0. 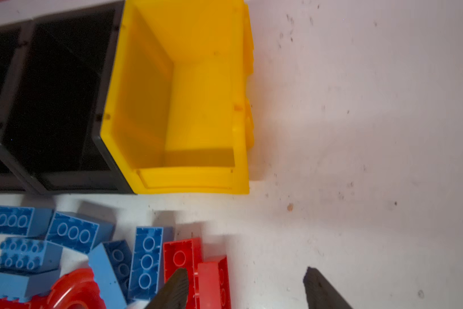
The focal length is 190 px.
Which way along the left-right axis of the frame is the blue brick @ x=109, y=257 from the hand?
left
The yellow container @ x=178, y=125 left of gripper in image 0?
yes
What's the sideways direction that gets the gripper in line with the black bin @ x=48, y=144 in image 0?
left
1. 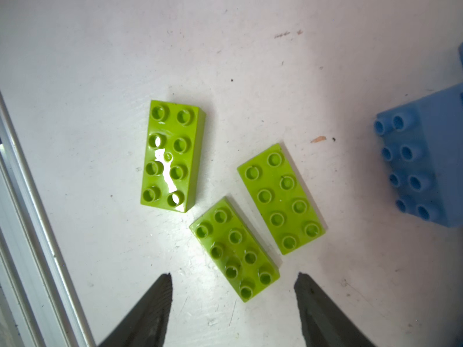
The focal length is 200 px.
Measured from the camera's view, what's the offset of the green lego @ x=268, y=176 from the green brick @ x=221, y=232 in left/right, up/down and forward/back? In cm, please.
right 3 cm, up 4 cm and back 1 cm
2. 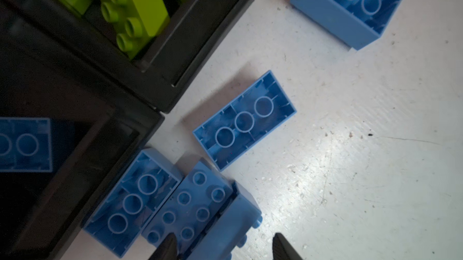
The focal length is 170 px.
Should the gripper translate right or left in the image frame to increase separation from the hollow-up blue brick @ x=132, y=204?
right
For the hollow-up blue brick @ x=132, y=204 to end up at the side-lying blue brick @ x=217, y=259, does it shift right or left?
right
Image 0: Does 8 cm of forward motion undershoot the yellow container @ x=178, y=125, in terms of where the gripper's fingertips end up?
yes
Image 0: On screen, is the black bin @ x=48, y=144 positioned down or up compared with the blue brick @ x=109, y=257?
up
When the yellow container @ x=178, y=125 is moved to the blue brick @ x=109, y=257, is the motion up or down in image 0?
down
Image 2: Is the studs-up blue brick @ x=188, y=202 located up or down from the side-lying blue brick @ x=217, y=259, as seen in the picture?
up
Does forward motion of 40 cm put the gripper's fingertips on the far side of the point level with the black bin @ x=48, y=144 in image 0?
yes
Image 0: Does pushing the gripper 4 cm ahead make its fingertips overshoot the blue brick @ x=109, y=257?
no
